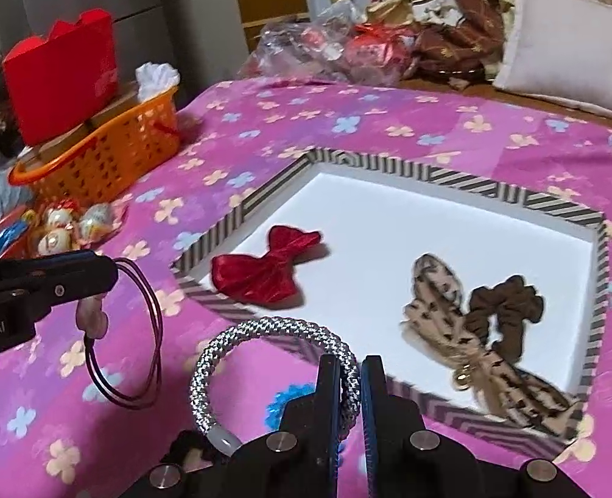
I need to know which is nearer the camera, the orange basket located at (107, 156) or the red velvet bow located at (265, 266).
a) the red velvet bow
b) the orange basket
a

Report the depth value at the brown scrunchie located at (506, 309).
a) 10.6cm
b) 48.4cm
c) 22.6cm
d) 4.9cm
c

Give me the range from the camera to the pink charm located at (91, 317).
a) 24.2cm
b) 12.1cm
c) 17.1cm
c

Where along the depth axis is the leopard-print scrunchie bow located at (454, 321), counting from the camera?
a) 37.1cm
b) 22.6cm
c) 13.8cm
b

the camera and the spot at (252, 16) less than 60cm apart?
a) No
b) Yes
a

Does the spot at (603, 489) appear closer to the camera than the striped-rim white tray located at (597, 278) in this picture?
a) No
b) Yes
b

